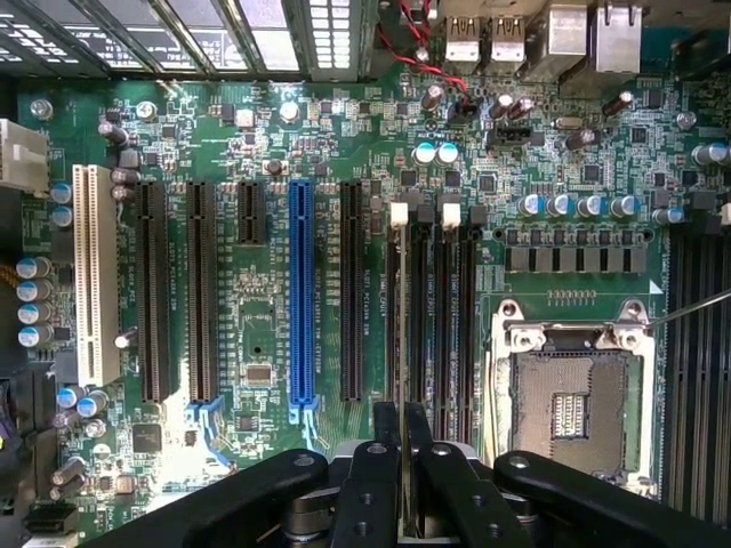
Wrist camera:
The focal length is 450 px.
Prompt: Work out how far the white latch @ (448, 212) is from the surface at (249, 335). I need it in centimeters. Number only.
Response: 9.6

Prompt: What depth would a depth sensor at the camera report for the surface at (611, 196)? I need it in centimeters. Number only.
Response: 19.4

Prompt: How far off is the surface at (105, 147) from the open CPU socket @ (571, 400)? I need it in centimeters. Number only.
Response: 22.5

Prompt: Range to the open CPU socket @ (571, 400)? I need it in centimeters. Number only.
Response: 19.5

Prompt: The surface at (239, 466) to the surface at (64, 377), how far? I need it in centimeters. Number only.
Response: 8.0

Prompt: Give me the range from the camera to the white latch @ (448, 212). I need it in centimeters. Number only.
Response: 17.2

